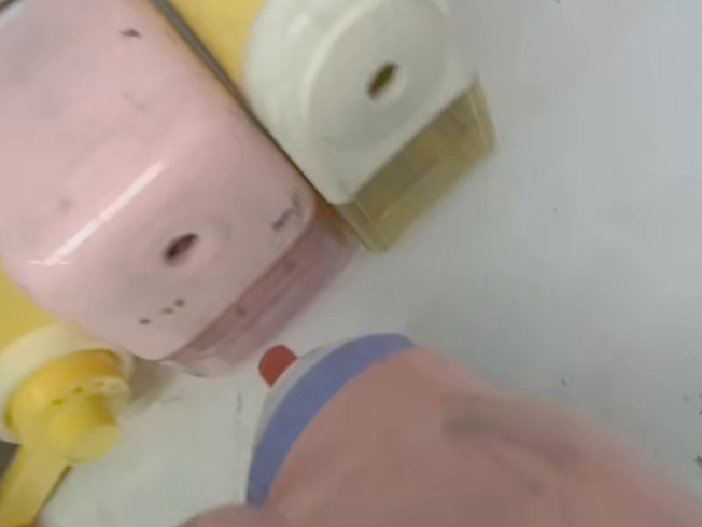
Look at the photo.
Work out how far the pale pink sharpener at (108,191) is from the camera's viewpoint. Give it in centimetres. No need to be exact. 13
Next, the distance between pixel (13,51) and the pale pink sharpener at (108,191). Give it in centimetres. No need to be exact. 4
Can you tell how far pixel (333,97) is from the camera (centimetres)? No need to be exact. 14
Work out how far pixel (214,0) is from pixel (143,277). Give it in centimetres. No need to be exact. 5
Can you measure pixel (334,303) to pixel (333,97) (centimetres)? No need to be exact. 8
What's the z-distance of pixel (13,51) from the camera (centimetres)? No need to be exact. 15
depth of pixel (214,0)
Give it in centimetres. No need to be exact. 14
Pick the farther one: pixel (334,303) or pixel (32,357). pixel (334,303)
